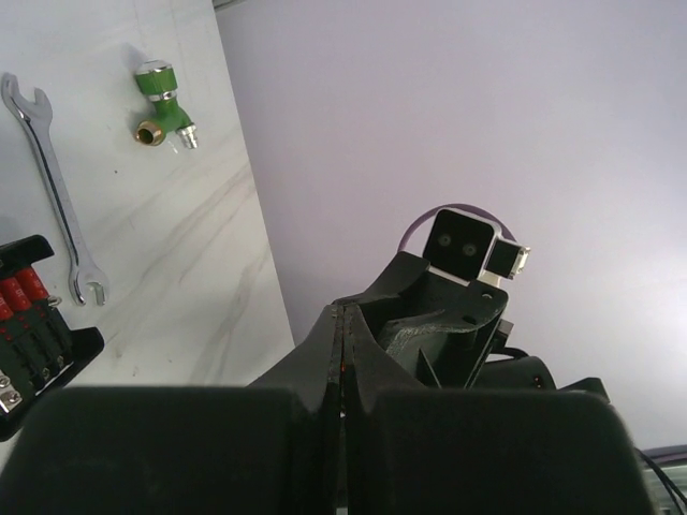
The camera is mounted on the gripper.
Of the point at (44, 311) and the point at (662, 194), nearest the camera position is the point at (44, 311).
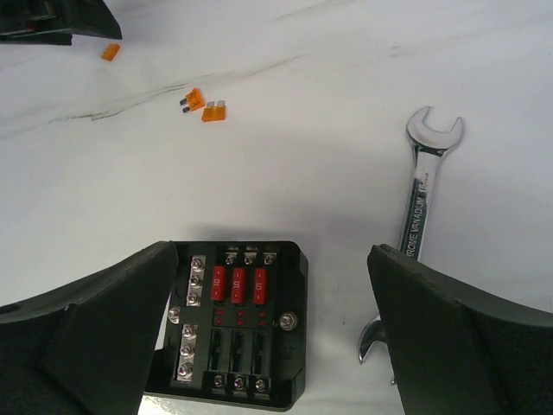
Of the point at (498, 53) and the point at (167, 259), nearest the camera position is the point at (167, 259).
